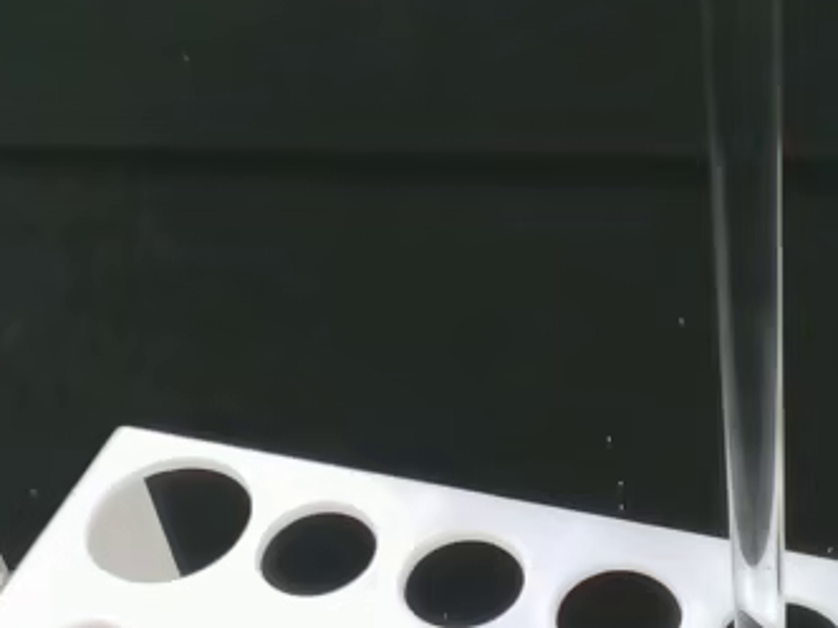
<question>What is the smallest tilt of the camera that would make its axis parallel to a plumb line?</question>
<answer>49 degrees</answer>
